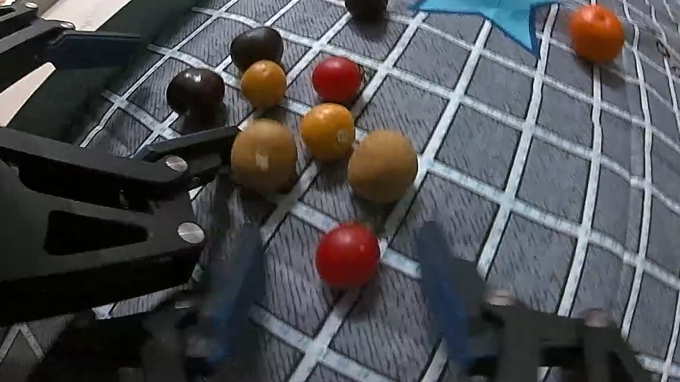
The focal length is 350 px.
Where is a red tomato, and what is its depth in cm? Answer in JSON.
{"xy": [348, 249], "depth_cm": 10.6}
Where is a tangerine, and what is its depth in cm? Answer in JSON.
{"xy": [595, 31], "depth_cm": 16.0}
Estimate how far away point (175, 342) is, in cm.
6.1
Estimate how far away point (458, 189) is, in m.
0.13
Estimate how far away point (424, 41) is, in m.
0.18
